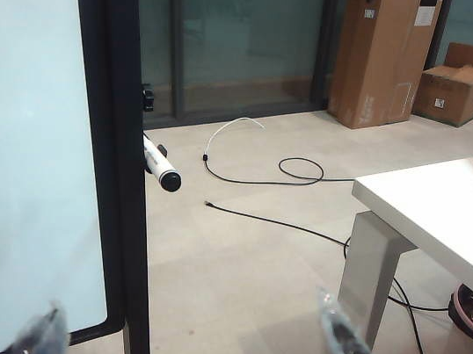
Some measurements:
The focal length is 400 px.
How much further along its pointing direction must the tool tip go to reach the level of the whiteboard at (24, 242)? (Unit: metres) Approx. 0.168 m.
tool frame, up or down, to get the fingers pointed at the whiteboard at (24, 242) Down.
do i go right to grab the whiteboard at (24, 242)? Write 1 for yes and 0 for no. 0
